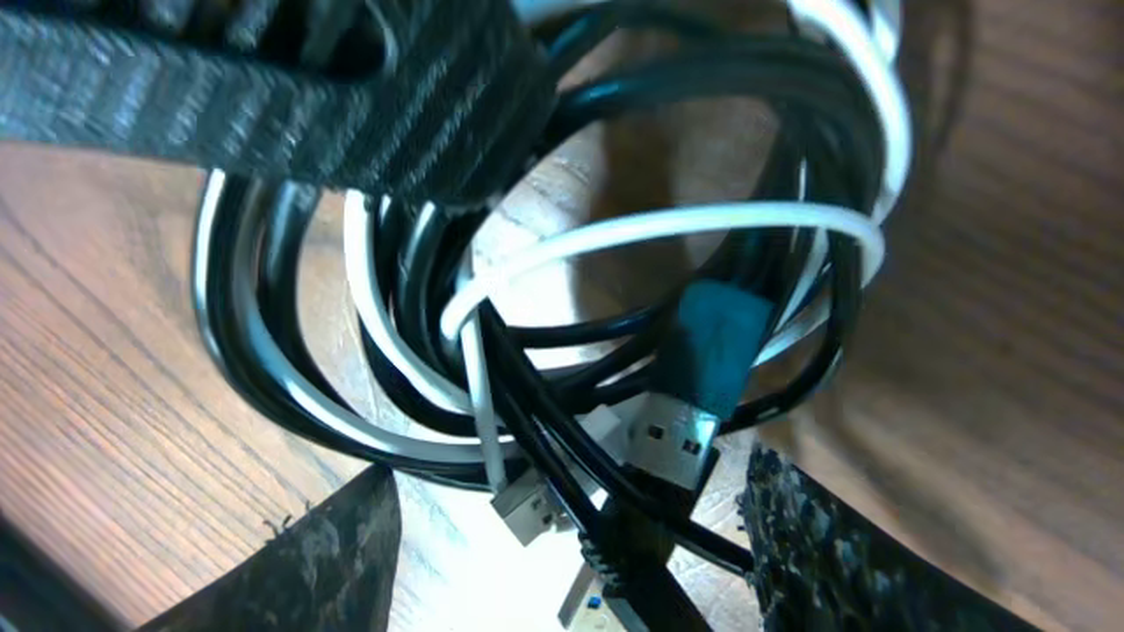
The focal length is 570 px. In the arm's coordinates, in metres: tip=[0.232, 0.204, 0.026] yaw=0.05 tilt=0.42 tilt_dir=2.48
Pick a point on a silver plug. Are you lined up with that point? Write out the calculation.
Silver plug: at (659, 438)
Going straight down, the gripper lands at: (557, 519)
Gap right in the image ≈ 0.016 m
Gap up in the image ≈ 0.015 m
Image right, in the arm's axes = (cos(yaw), sin(yaw)) = (cos(0.05), sin(0.05)) = (0.999, 0.050)
Image up, in the arm's axes = (-sin(yaw), cos(yaw)) = (-0.050, 0.999)
Move = gap right × image right + gap up × image up = 0.016 × (0.999, 0.050) + 0.015 × (-0.050, 0.999) = (0.015, 0.016) m
New position = tip + move = (0.232, 0.204) + (0.015, 0.016) = (0.247, 0.220) m
Length of the move = √(0.015² + 0.016²) = 0.022 m
Lined up (within 0.02 m)? 0.022 ≥ 0.02, so no
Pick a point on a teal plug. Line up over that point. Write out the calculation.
Teal plug: at (719, 334)
Going straight down, the gripper lands at: (557, 519)
Gap right in the image ≈ 0.025 m
Gap up in the image ≈ 0.032 m
Image right, in the arm's axes = (cos(yaw), sin(yaw)) = (cos(0.05), sin(0.05)) = (0.999, 0.050)
Image up, in the arm's axes = (-sin(yaw), cos(yaw)) = (-0.050, 0.999)
Move = gap right × image right + gap up × image up = 0.025 × (0.999, 0.050) + 0.032 × (-0.050, 0.999) = (0.023, 0.033) m
New position = tip + move = (0.232, 0.204) + (0.023, 0.033) = (0.255, 0.237) m
Length of the move = √(0.023² + 0.033²) = 0.040 m
Lined up already (within 0.02 m)? 0.040 ≥ 0.02, so no
